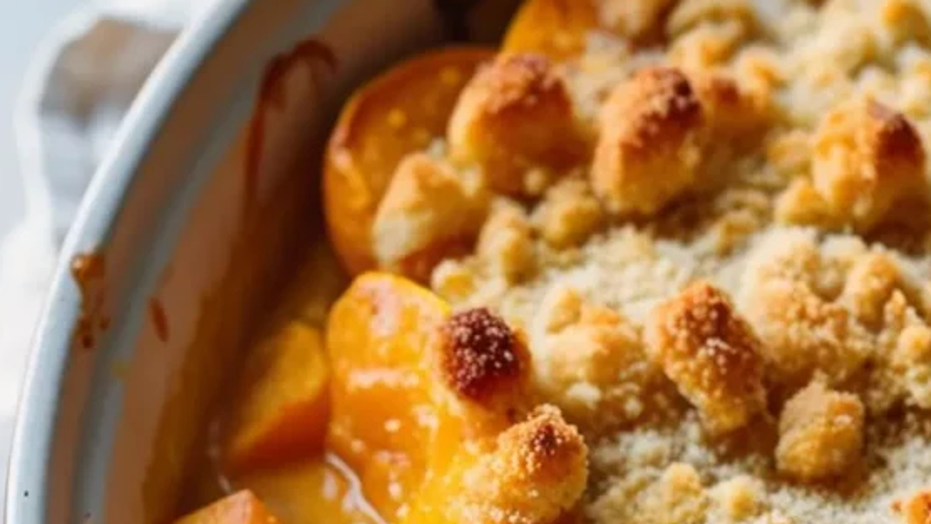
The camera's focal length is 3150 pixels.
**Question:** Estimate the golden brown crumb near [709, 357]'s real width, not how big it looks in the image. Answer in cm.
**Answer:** 1.7

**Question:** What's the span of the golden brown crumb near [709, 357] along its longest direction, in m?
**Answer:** 0.026

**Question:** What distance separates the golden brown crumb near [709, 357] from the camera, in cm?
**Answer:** 55.7

